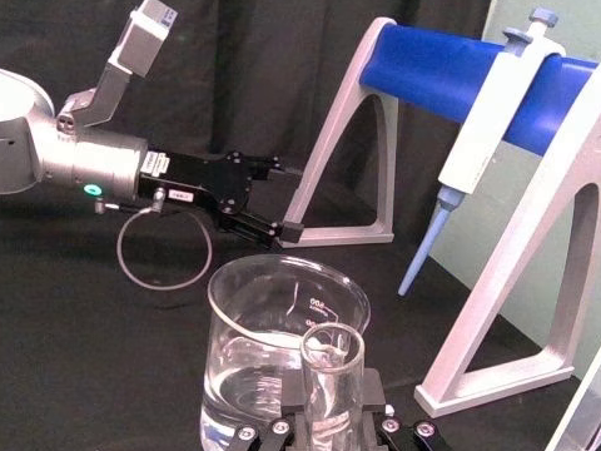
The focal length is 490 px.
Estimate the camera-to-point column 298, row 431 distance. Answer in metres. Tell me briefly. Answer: It's 0.135 metres away.
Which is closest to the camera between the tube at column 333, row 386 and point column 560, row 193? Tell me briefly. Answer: Pretty sure it's the tube at column 333, row 386.
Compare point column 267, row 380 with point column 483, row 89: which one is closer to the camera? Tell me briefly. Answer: I'd say point column 267, row 380.
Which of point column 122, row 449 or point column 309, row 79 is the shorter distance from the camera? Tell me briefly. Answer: I'd say point column 122, row 449.
